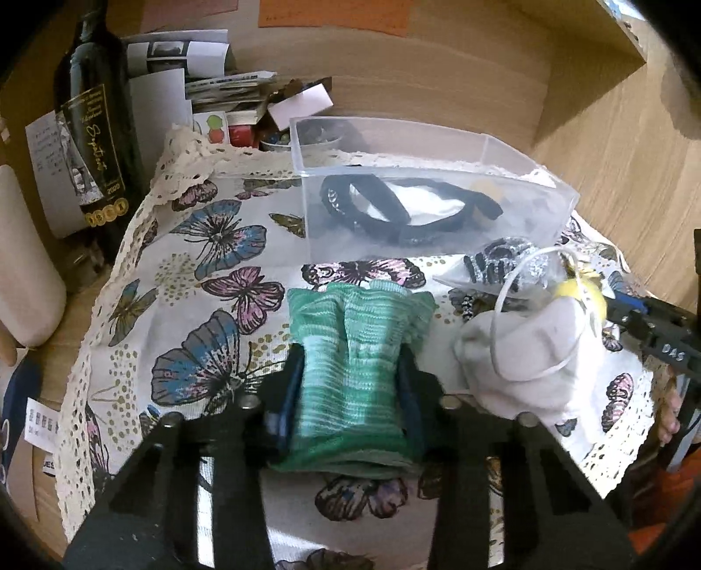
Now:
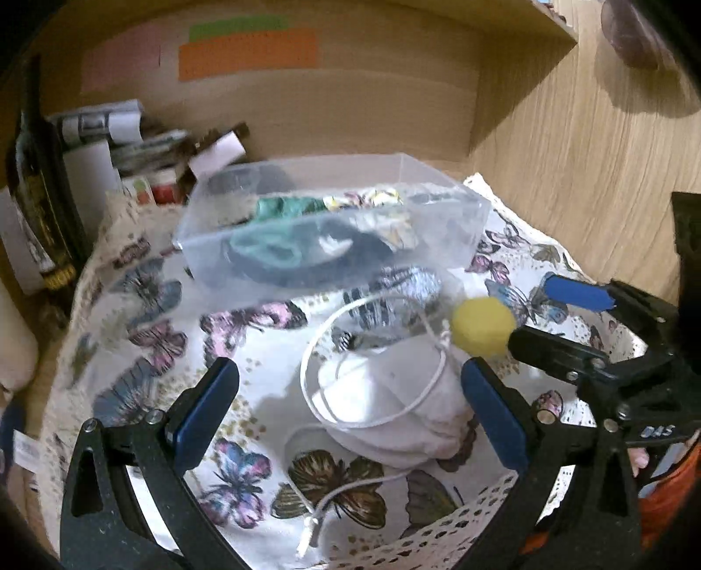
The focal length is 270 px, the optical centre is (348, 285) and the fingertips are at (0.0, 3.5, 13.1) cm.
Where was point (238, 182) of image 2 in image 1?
[323, 135]
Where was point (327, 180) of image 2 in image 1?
[409, 148]
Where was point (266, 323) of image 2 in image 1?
[383, 279]
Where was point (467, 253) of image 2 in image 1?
[551, 239]
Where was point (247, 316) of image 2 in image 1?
[362, 270]
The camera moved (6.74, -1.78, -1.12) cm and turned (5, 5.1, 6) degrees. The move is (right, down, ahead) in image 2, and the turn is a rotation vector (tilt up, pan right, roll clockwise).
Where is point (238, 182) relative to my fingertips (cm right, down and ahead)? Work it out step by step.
Match in image 1: (323, 135)
Lens distortion: too large to triangulate
Depth ≈ 28.4 cm
Right of the camera ≈ -13.1 cm
Down from the camera ≈ -12.2 cm
Offset = (right, down, depth) - fingertips = (-13.1, -12.2, 28.4) - (0.0, 3.5, 13.1) = (-13.1, -15.7, 15.3) cm
Between the fingers? no
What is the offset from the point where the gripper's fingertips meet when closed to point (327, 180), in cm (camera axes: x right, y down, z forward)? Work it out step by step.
Match in image 1: (409, 148)
Lens distortion: too large to triangulate
Depth ≈ 33.3 cm
Right of the camera ≈ -2.8 cm
Down from the camera ≈ -13.8 cm
Offset = (right, down, depth) - fingertips = (-2.8, -13.8, 33.3) - (0.0, 3.5, 13.1) = (-2.8, -17.3, 20.2) cm
Between the fingers? no
